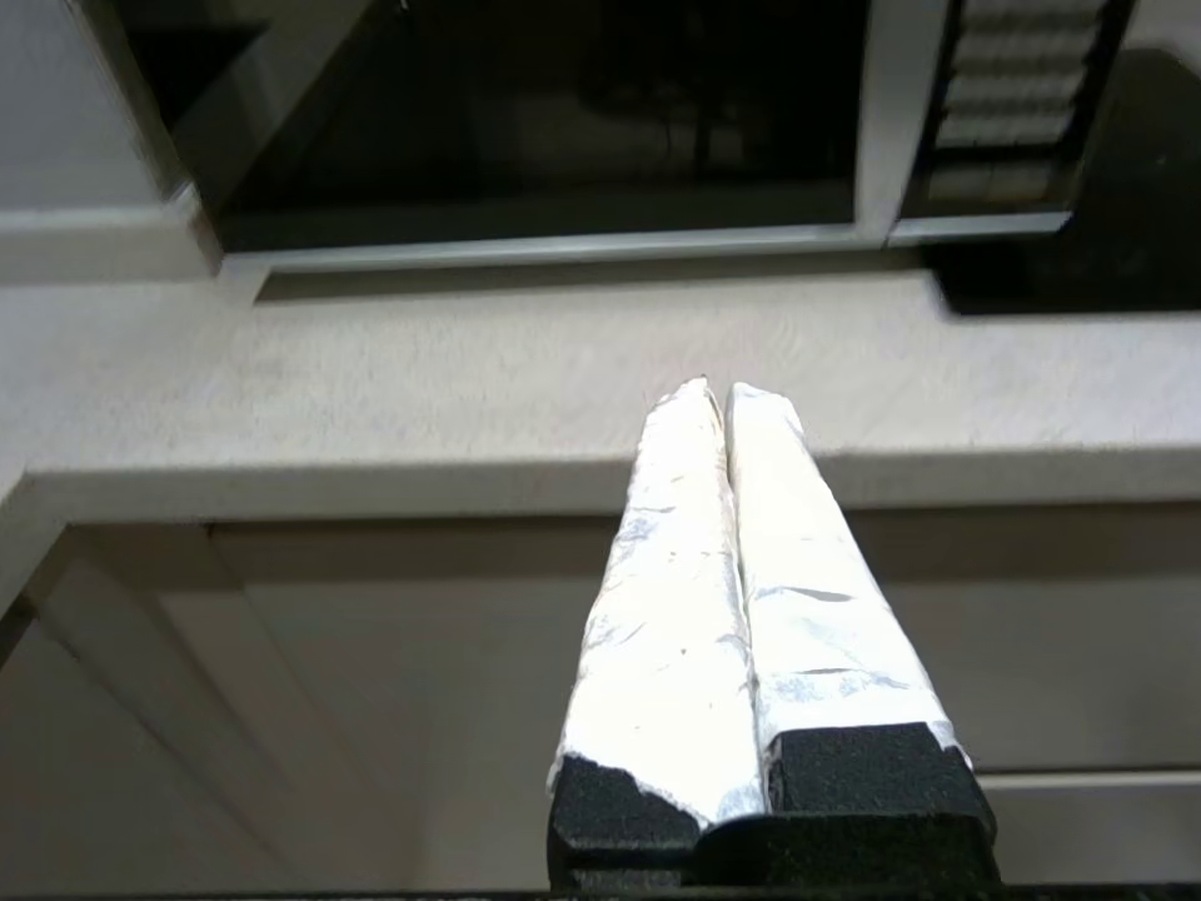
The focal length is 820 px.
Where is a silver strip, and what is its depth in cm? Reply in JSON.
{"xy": [882, 117], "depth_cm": 42.9}
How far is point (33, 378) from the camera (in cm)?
46.2
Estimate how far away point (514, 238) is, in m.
0.491
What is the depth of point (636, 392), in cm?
41.9
